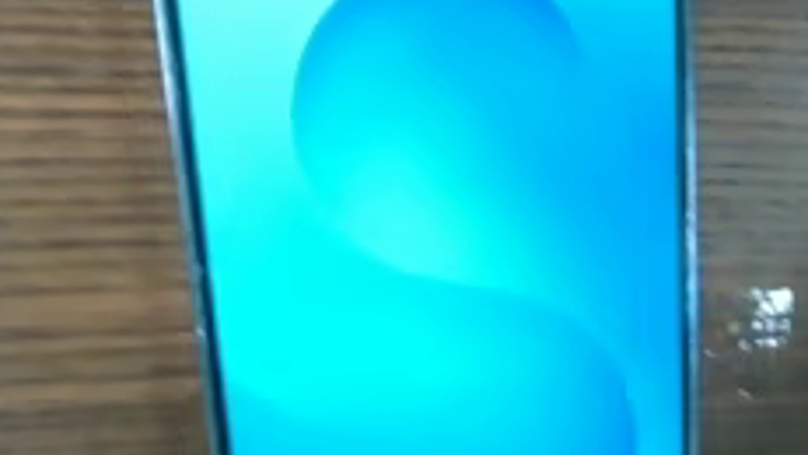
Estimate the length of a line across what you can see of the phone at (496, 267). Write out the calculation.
Actual span ~ 7.0 cm
Edges: (197, 279), (693, 260)
Span in the image = sqrt((693 - 197)**2 + (279 - 260)**2) = 496 px
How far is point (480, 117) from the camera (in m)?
0.150
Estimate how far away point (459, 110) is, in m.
0.149
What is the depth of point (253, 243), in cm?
14.7
